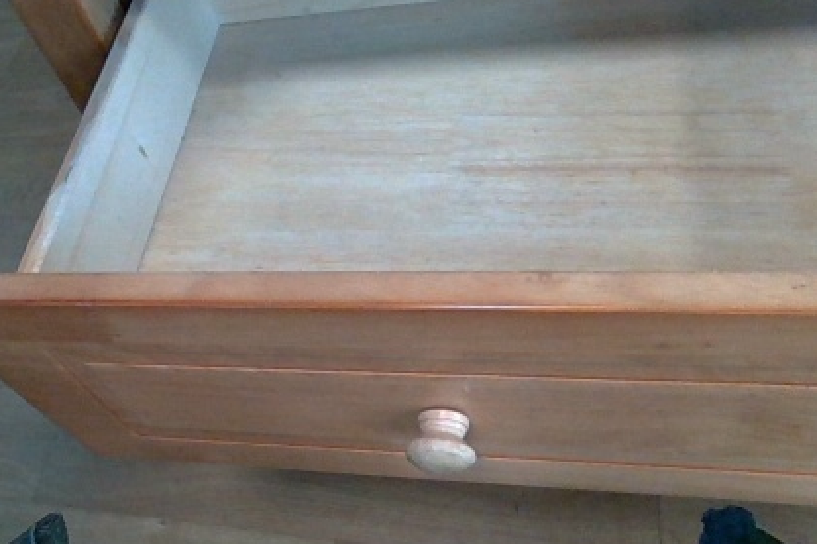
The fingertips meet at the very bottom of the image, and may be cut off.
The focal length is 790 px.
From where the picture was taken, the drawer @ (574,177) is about 37 cm away.
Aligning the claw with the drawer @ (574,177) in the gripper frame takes 12 cm to the right and 4 cm down.
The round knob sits 17 cm from the gripper's fingertips.
